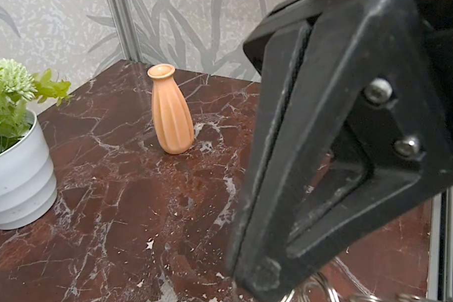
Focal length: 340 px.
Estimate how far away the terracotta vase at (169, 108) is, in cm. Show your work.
Physical size ≈ 12.9 cm
Edges: (158, 64), (180, 152)
Apparent size = √((180 − 158)² + (152 − 64)²) = 91 px
Distance = focal length × physical size / apparent size = 340 × 12.9 / 91 = 48.2 cm
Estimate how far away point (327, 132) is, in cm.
9.1
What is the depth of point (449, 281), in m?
0.351
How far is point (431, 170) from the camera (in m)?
0.109
